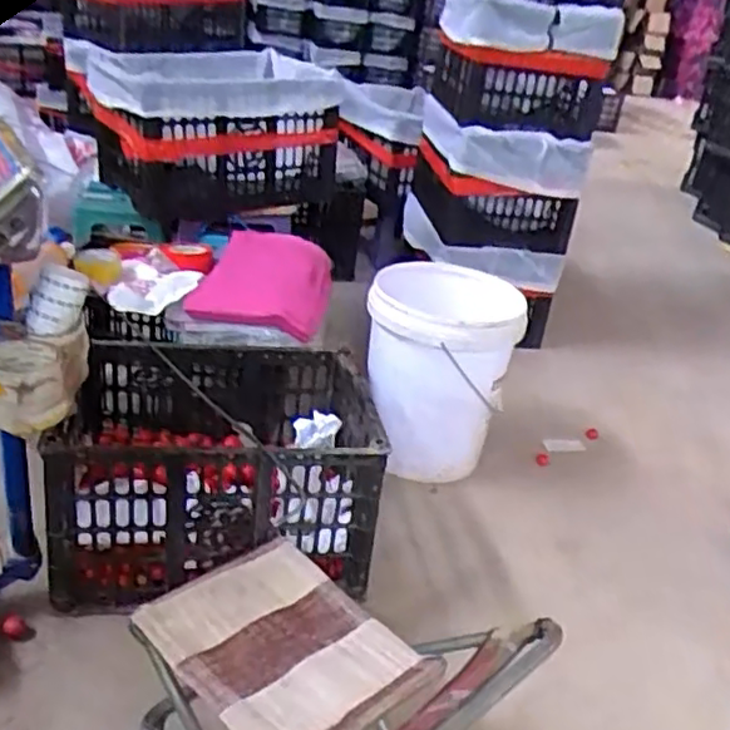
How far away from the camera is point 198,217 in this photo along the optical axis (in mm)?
1823

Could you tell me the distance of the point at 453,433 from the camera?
147.4 cm

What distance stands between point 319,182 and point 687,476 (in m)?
1.07

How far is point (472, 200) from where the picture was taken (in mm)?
1985

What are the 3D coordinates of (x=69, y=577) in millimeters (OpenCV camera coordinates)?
(-426, 306, 1120)

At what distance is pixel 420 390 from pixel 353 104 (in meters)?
1.18

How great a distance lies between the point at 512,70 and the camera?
1.81 m

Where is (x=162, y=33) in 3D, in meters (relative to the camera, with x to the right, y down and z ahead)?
(-0.576, -0.943, 2.210)

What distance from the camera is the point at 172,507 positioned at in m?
1.10

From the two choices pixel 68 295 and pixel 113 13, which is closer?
pixel 68 295

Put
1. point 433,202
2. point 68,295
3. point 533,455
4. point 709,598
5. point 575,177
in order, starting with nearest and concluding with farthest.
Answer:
point 68,295 → point 709,598 → point 533,455 → point 575,177 → point 433,202

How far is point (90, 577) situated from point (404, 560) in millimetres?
500

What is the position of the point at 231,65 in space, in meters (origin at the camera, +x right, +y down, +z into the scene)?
(-0.278, -0.622, 1.617)

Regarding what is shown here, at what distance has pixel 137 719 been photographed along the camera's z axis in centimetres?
97.8

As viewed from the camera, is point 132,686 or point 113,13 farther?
point 113,13

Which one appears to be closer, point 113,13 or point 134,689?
point 134,689

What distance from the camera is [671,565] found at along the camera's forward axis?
1.43m

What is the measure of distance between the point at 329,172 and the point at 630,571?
3.685 ft

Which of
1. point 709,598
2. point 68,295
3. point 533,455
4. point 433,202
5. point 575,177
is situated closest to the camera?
point 68,295

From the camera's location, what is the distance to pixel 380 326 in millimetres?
1464

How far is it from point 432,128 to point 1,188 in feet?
4.79

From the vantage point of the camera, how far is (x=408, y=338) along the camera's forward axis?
142.6 cm

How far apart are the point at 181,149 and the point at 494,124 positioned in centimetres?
80.8
